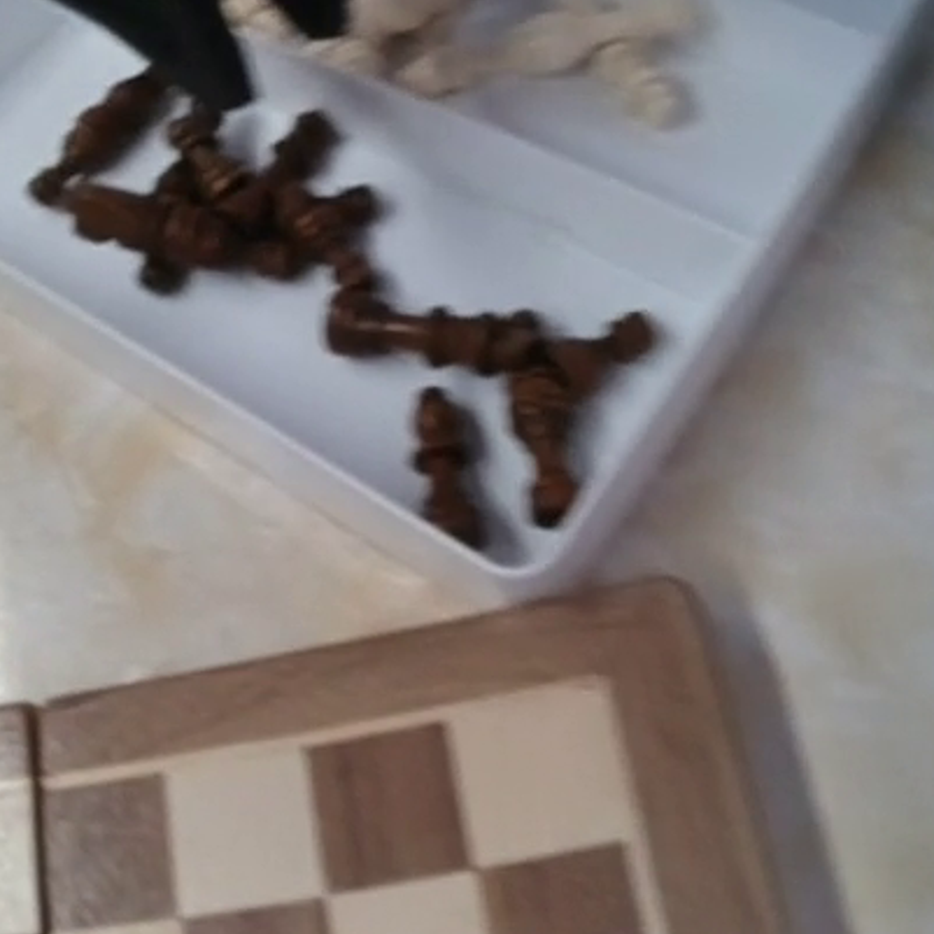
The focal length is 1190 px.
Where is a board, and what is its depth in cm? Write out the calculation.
Position in the image: (513, 788)
Edge pixels: (43, 773), (744, 773)
Size in pixels = 744 - 43 = 701 px
Real size: about 14.5 cm
Distance = focal length * real size / size in pixels = 1190 * 14.5 / 701 = 24.6 cm
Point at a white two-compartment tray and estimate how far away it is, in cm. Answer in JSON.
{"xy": [532, 201], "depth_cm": 31.5}
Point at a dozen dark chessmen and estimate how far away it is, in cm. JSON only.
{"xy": [217, 213], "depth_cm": 32.6}
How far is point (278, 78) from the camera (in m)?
0.349
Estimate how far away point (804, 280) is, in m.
0.298
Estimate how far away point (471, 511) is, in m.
0.271
